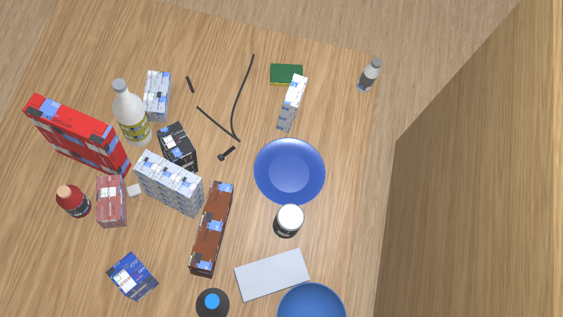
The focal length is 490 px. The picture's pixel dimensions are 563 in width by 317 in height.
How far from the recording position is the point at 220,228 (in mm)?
1195

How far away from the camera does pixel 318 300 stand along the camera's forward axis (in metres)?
1.307

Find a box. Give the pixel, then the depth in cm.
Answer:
(157,95), 139.5 cm

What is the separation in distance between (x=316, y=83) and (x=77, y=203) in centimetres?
78.0

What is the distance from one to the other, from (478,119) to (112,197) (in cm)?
101.1

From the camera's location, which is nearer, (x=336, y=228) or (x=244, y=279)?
(x=244, y=279)

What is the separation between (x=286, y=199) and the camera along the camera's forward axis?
1.391 metres

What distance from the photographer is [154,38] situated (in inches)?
60.44

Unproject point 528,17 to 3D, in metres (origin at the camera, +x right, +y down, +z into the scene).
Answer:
(0.611, -0.347, 1.215)

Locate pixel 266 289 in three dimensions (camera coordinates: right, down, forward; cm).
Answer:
(-4.0, 33.9, 127.1)

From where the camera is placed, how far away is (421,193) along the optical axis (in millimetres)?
1691

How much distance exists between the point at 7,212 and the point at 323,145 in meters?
0.887

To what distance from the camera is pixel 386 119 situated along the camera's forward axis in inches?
87.33

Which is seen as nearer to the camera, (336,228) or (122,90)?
(122,90)

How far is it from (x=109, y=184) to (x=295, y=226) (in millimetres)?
493

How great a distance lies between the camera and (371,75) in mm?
1459

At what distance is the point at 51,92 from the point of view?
1431 mm

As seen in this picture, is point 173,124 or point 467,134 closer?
point 173,124
